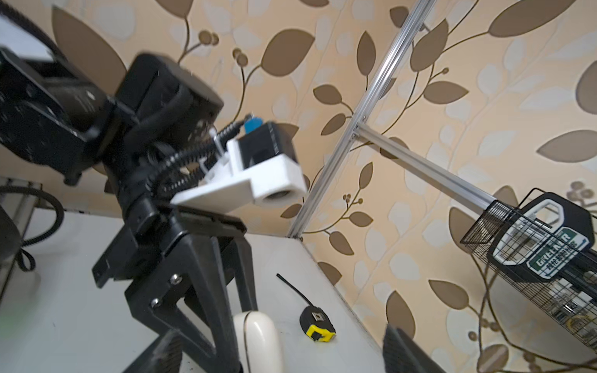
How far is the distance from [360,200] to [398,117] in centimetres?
25.5

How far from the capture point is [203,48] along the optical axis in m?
0.554

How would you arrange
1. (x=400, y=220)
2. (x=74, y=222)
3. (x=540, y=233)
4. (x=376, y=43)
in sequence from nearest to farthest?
1. (x=540, y=233)
2. (x=74, y=222)
3. (x=400, y=220)
4. (x=376, y=43)

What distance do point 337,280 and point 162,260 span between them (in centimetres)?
73.9

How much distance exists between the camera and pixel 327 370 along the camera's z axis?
0.514m

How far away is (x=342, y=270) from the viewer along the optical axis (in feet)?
2.698

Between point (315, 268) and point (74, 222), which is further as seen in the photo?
point (315, 268)

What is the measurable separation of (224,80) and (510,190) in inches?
26.09

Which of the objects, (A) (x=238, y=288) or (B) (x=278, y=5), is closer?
(A) (x=238, y=288)

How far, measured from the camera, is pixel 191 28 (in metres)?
0.527

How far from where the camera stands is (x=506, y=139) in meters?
0.607

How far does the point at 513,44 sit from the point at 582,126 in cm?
22.8

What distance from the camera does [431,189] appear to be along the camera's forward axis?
68.9cm

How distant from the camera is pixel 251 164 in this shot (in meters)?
0.170

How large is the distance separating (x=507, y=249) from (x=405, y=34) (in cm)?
63.2

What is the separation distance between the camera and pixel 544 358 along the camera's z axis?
0.487m

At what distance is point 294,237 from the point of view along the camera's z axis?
3.269 feet

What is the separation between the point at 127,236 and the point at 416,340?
69.4 centimetres

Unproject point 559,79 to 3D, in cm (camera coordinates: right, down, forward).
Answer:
(51.7, -19.8, 56.7)

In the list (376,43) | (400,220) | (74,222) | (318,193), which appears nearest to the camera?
(74,222)

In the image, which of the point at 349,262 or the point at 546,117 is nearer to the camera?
the point at 546,117

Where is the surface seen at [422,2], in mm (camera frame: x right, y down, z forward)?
(351, -490, 794)

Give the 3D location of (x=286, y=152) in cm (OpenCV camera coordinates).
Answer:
(-0.8, -2.1, 17.7)
